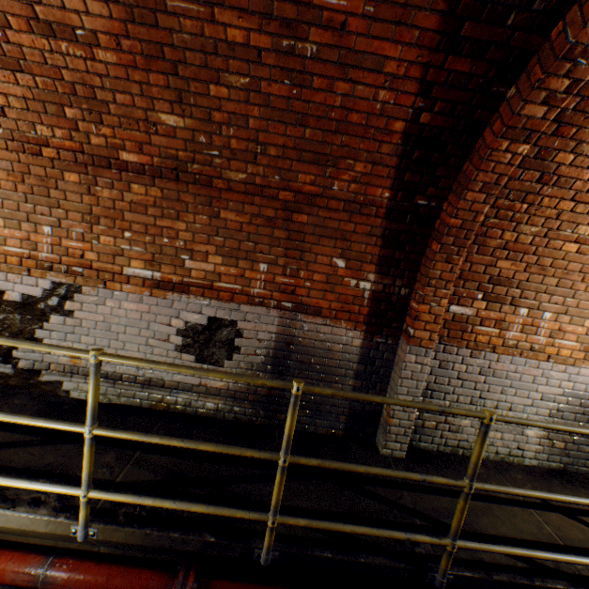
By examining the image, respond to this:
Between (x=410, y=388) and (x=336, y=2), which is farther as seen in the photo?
(x=410, y=388)

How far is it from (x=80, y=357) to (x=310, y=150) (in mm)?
3239

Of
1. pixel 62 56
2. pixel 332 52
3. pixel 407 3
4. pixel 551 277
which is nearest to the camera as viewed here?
pixel 407 3

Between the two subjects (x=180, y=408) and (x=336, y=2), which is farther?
(x=180, y=408)

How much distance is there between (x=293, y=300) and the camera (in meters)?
3.20

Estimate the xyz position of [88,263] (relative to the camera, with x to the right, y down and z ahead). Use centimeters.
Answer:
(-213, -32, 313)

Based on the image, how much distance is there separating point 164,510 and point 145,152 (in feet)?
9.67

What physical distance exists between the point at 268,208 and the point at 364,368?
2016 millimetres

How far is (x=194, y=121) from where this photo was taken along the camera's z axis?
252 centimetres

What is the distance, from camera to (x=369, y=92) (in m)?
2.22

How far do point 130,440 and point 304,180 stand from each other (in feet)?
9.69

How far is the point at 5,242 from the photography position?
3086 millimetres

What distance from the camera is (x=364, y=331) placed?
327cm

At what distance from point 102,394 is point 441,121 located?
4255mm

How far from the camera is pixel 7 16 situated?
212 cm

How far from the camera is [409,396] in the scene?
3186 mm

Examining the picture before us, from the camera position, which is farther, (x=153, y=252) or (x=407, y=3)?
(x=153, y=252)

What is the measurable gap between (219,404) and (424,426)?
238cm

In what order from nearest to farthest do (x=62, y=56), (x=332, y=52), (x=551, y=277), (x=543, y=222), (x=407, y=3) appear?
1. (x=407, y=3)
2. (x=332, y=52)
3. (x=62, y=56)
4. (x=543, y=222)
5. (x=551, y=277)

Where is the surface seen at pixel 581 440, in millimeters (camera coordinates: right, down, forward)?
(3375, 1715, 3524)

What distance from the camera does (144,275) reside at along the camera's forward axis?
3.15 metres

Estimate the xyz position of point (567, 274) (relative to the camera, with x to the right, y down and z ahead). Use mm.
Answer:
(2815, -202, 3069)

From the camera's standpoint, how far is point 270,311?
323 centimetres
